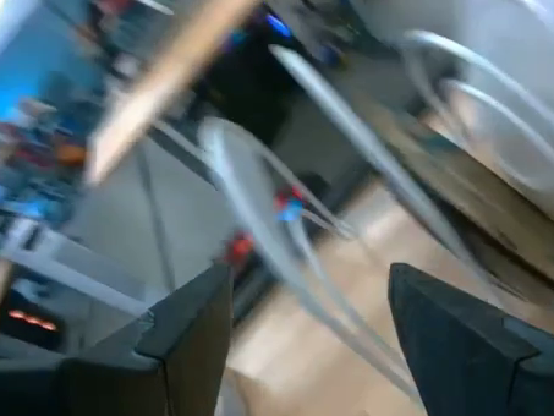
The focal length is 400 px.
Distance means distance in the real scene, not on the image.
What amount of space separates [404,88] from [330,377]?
1810 mm

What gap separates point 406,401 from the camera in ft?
1.00

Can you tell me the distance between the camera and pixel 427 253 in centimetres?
36.6

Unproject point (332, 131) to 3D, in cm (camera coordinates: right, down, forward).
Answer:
(29.0, -40.2, 209.1)

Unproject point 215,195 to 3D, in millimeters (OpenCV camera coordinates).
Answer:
(-399, -84, 2590)

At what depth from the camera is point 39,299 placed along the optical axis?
138.05 inches

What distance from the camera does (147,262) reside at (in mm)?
2747

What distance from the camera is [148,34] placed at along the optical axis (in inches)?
87.94

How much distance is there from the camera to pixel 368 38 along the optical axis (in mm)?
2179

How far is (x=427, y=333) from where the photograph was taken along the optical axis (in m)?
0.08

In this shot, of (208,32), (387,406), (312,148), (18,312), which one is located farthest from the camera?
(18,312)

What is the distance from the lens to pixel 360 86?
7.128 feet

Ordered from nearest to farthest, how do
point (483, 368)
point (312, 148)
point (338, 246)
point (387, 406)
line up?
point (483, 368) → point (387, 406) → point (338, 246) → point (312, 148)

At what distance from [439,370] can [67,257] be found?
5.704 ft

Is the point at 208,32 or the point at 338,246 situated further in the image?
the point at 208,32

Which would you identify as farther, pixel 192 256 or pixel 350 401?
pixel 192 256

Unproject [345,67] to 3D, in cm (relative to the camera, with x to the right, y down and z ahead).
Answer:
(41.2, -84.3, 238.4)

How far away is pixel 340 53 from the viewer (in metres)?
2.46

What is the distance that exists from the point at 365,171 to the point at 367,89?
1.79 m

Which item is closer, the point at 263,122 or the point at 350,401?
the point at 350,401

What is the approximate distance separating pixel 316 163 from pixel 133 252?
1702 millimetres

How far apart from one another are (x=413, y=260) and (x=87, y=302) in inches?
126.77

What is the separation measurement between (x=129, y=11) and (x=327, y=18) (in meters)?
1.31
